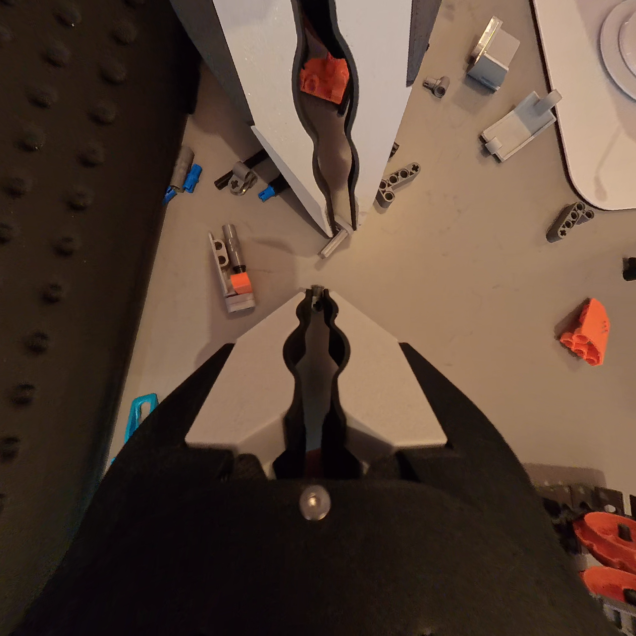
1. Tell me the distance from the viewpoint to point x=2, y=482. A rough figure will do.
11 cm
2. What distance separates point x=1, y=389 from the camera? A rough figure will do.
11 cm
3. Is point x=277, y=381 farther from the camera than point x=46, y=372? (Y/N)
N
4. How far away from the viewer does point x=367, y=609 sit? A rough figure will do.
4 cm
